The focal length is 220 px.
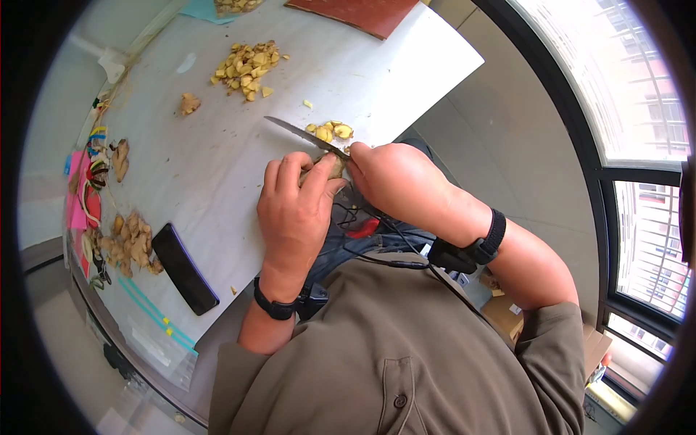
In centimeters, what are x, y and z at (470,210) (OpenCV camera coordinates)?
(12.1, -0.3, 21.9)

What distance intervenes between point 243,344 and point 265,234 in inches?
8.23

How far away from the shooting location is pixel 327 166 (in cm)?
24.9

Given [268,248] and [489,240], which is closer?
[489,240]

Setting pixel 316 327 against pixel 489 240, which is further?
pixel 316 327

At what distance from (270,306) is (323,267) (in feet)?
0.766

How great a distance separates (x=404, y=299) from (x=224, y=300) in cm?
28.8

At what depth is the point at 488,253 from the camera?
8.45 inches

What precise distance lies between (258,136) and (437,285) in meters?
0.342

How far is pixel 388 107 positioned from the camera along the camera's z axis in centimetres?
30.3

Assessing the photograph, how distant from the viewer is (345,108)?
295 millimetres

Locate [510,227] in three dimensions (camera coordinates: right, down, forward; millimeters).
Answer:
(177, 16, 216)

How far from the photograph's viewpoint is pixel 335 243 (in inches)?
21.41

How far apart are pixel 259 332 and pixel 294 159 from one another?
26.3 cm

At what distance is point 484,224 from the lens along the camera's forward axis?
0.214m

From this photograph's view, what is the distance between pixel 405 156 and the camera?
0.239 metres

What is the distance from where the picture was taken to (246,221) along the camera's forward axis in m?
0.297

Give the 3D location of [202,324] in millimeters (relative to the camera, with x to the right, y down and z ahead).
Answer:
(-292, 209, 302)

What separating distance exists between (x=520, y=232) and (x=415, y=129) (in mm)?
944

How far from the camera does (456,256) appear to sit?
255 millimetres
